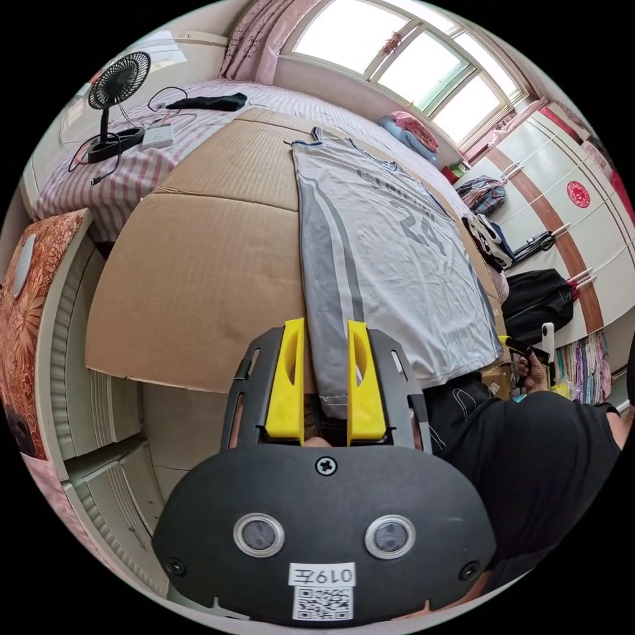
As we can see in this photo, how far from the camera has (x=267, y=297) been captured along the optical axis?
0.179 metres

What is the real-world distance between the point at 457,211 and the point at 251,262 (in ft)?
4.223

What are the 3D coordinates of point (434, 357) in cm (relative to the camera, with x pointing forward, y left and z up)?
(25.0, -17.6, -5.3)

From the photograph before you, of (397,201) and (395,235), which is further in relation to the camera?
(397,201)

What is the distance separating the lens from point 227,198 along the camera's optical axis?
0.656 feet

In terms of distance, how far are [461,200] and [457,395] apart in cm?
170.7

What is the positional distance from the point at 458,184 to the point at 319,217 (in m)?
2.799

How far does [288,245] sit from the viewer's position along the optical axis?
210 mm

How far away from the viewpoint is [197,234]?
0.167 metres

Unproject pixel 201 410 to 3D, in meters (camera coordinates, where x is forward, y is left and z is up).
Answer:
(0.604, 0.471, -0.349)

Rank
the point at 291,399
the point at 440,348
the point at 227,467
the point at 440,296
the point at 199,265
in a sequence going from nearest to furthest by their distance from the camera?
1. the point at 227,467
2. the point at 291,399
3. the point at 199,265
4. the point at 440,348
5. the point at 440,296

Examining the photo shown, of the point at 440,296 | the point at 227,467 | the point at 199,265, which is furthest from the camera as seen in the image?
the point at 440,296

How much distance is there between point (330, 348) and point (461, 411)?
26.8cm

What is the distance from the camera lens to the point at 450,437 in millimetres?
208

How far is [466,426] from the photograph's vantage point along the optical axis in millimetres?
214

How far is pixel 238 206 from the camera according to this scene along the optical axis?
20.2 cm

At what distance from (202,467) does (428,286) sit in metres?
0.370

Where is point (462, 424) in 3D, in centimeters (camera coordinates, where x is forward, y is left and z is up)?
(21.9, -23.1, -16.5)

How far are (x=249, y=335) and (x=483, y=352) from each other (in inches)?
19.66

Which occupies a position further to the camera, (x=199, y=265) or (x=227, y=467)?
(x=199, y=265)

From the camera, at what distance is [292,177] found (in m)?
0.268

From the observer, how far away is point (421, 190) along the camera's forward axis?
540 mm
